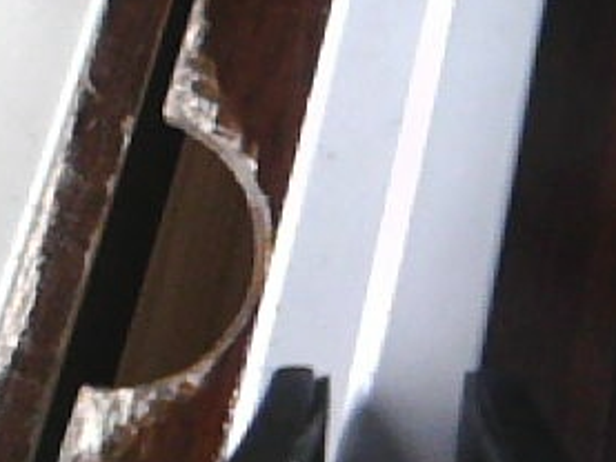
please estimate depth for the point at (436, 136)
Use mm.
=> 107mm
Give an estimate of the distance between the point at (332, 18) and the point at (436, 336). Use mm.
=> 39mm
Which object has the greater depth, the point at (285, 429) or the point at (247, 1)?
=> The point at (247, 1)
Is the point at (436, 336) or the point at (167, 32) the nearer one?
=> The point at (436, 336)
